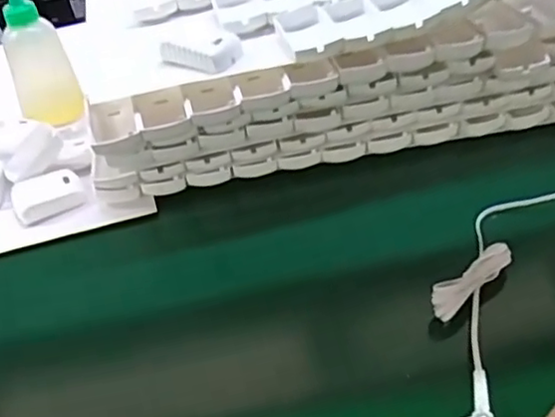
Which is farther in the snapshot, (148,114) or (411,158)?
(411,158)

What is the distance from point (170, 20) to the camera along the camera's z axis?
571 mm

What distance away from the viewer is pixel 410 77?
0.53 metres

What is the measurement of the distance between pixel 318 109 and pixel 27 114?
0.32 metres

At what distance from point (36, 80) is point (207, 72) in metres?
0.24

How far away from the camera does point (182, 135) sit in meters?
0.50

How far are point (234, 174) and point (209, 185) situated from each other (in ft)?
0.08

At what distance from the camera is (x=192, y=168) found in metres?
0.54

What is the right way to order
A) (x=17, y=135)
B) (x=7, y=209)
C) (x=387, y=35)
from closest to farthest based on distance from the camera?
(x=387, y=35) < (x=7, y=209) < (x=17, y=135)

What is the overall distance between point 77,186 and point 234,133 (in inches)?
5.94

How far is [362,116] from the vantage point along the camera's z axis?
0.54m

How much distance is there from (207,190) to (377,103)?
0.16m

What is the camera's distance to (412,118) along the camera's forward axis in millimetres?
567

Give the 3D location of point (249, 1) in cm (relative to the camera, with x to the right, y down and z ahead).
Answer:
(-2.5, -18.2, 56.6)

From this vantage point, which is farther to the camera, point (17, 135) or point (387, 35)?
point (17, 135)

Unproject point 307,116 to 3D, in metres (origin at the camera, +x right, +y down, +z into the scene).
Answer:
(0.024, -0.075, 0.527)

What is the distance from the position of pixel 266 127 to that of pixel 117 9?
19.3 centimetres

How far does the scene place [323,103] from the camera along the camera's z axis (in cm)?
51.8

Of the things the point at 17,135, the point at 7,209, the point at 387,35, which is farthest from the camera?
the point at 17,135

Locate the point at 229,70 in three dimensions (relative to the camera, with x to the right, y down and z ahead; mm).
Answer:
(-37, -108, 503)

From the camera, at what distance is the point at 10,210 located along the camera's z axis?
0.56 metres

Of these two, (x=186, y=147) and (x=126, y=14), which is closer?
(x=186, y=147)

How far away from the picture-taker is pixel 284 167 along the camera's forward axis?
1.850ft
